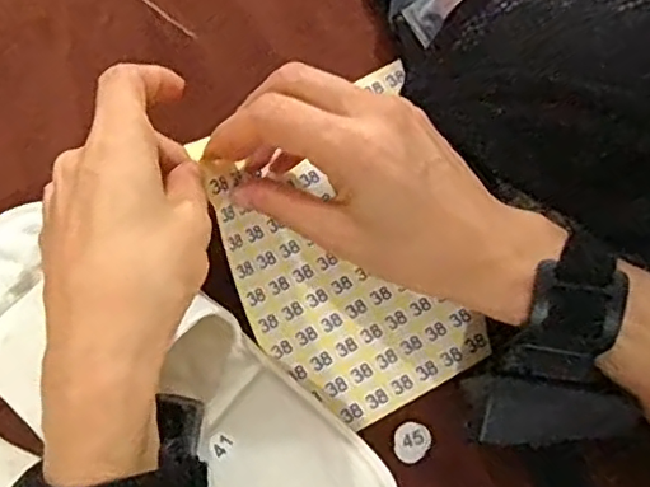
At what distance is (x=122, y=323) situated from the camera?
0.245 meters

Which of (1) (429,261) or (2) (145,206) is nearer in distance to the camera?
(2) (145,206)

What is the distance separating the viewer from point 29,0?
0.401 m

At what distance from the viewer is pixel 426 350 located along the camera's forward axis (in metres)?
0.360

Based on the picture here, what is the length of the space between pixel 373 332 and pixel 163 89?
15.0 centimetres

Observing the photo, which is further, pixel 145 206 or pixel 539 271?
pixel 539 271

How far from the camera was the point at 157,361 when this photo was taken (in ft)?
0.820

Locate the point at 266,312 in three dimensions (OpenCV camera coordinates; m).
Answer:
(-0.029, 0.033, 0.355)

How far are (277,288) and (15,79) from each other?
18.2 cm

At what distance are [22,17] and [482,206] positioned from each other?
267 millimetres

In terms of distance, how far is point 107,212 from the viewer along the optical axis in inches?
10.22

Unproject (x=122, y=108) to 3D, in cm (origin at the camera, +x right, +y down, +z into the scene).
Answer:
(-8.0, -5.3, 28.8)

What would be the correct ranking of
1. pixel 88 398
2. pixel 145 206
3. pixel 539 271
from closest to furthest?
pixel 88 398
pixel 145 206
pixel 539 271

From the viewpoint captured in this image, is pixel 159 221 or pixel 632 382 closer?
pixel 159 221

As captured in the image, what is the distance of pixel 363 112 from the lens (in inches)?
12.01

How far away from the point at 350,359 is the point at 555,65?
0.579ft

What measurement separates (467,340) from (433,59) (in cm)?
14.7

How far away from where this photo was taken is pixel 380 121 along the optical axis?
0.303 metres

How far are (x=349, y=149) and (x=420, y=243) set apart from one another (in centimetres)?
5.1

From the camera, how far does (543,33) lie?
38.3cm

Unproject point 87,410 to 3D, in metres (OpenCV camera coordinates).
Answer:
(-0.080, 0.056, 0.239)

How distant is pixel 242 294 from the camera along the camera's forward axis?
0.351m

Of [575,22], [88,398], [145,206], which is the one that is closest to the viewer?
[88,398]
